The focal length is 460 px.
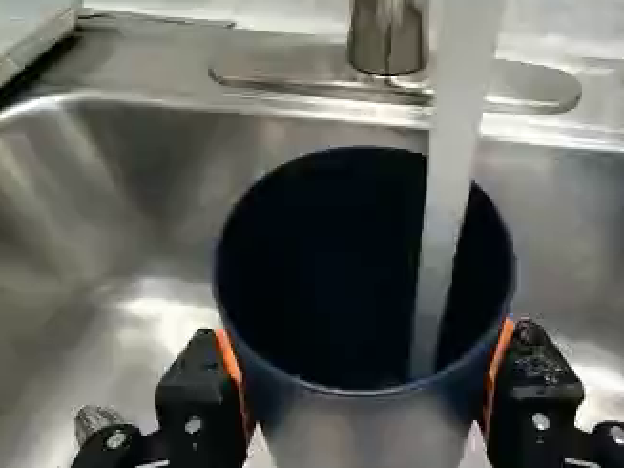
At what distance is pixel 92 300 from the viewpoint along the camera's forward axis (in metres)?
0.431

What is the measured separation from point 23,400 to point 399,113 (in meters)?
0.361

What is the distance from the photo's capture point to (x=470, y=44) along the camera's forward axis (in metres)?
0.082

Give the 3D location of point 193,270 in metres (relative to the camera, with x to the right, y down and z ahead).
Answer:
(-0.109, 0.034, 0.441)

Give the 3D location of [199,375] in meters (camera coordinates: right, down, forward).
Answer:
(-0.029, 0.037, 0.125)

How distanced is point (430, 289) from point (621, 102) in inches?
9.89

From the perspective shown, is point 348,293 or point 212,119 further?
point 212,119

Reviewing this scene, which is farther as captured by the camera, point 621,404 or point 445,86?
point 621,404

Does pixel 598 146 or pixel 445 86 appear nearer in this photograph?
pixel 445 86

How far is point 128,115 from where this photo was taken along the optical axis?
1.119ft

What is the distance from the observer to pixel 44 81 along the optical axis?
13.77 inches

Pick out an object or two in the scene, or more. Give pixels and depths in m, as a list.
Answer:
- cup (357, 465): 0.111 m

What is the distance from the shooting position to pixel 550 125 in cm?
27.1

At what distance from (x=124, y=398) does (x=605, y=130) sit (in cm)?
41.7

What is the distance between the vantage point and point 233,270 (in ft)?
0.422

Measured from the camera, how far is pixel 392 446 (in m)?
0.105

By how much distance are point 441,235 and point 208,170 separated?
0.275 meters

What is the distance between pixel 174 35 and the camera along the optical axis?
1.250 feet
